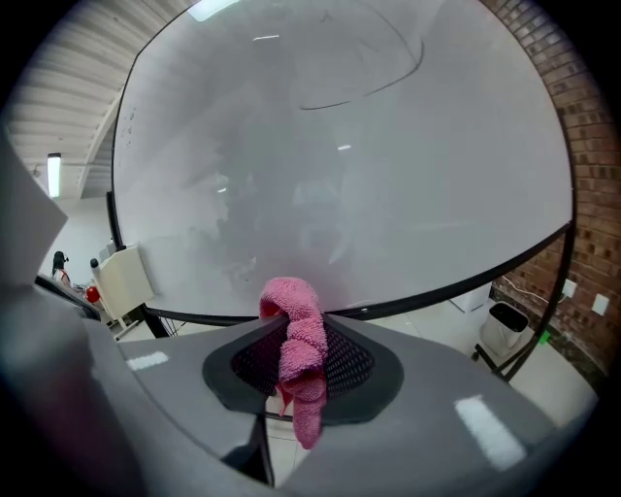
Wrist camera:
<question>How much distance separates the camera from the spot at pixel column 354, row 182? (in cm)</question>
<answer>The spot at pixel column 354, row 182 sits about 29 cm away.</answer>
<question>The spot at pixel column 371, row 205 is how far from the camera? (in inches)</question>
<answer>Depth: 12 in.</answer>
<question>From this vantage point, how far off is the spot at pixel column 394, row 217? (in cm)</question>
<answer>29 cm from the camera.</answer>
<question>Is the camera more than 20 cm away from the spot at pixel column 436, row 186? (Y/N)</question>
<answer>Y</answer>
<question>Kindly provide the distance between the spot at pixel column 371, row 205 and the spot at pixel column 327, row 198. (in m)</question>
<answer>Somewhere around 0.09 m.</answer>
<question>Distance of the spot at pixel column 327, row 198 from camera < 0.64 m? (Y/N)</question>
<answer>Y</answer>
